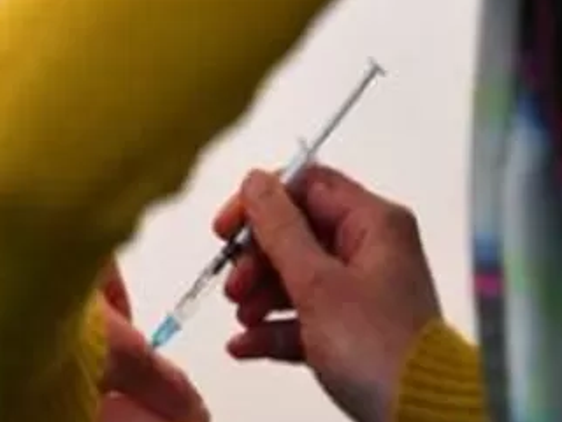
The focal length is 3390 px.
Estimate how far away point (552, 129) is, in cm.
104.8
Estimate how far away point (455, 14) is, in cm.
166.6
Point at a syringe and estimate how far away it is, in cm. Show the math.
Location: (243, 234)
Opposite edges: (155, 347), (376, 62)
Apparent size = sqrt((376 - 155)^2 + (347 - 62)^2) = 361 px
True size ≈ 14.8 cm
Distance = focal length * true size / apparent size = 3390 * 14.8 / 361 = 139.0 cm
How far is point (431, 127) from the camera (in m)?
1.662
